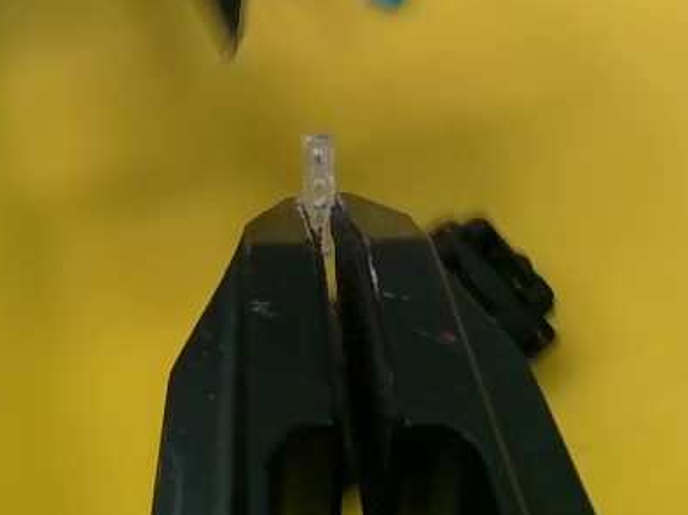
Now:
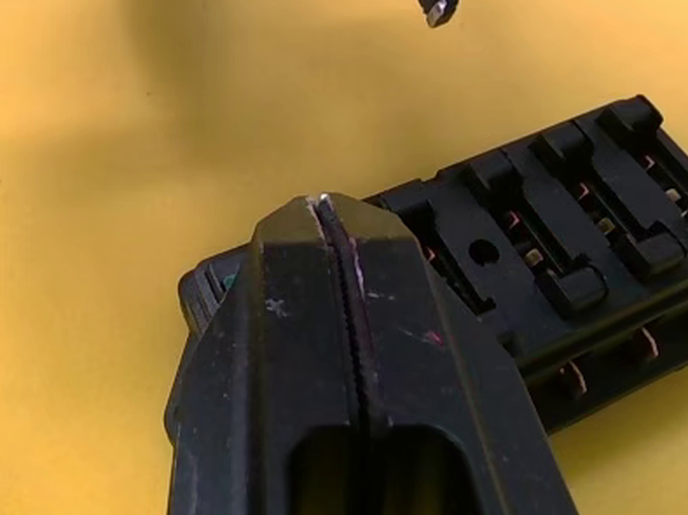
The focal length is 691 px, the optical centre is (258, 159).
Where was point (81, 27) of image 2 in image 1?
[137, 179]
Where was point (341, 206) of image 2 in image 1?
on the gripper
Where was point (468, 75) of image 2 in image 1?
[399, 197]
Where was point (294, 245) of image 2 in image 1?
on the gripper
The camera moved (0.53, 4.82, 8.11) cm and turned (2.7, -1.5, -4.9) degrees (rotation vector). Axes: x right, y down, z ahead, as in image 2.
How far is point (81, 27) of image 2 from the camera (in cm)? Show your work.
In image 1: (137, 179)
Lens distortion: small
Corrected for the turn = (137, 179) rotated by (-2.7, 1.5, 4.9) degrees = (153, 202)
Parallax in y = 202 - 27 = 175 px
Pixels from centre = 202 - 159 = 43 px
Depth = (focal length * move down - pixels from centre * move ahead) / parallax = (691 * 4.82 - 43 * 8.11) / 175 = (3330.62 - 348.73) / 175 = 2981.89 / 175 = 17.0 cm
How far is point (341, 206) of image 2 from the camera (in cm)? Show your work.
In image 1: it moves with the camera, so can't triangulate
Estimated depth ~ 9.9 cm
